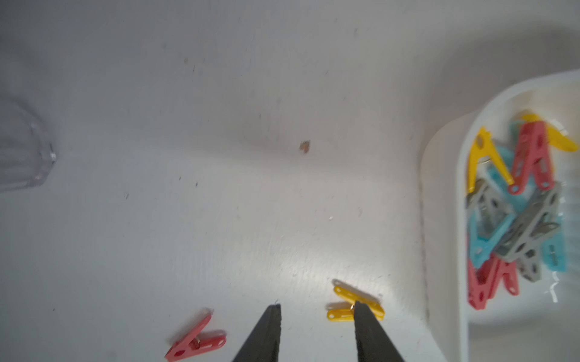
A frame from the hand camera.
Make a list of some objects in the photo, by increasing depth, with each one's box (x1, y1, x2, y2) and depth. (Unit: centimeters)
1. yellow clothespin: [468, 127, 514, 193]; 18.1 cm
2. gray clothespin: [467, 179, 514, 238]; 18.9 cm
3. blue clothespin: [488, 145, 536, 214]; 19.2 cm
4. blue clothespin: [468, 213, 515, 268]; 19.5 cm
5. red clothespin: [479, 253, 519, 299]; 19.9 cm
6. red clothespin: [467, 257, 491, 310]; 20.2 cm
7. yellow clothespin: [327, 286, 385, 322]; 20.5 cm
8. red clothespin: [165, 314, 226, 362]; 20.6 cm

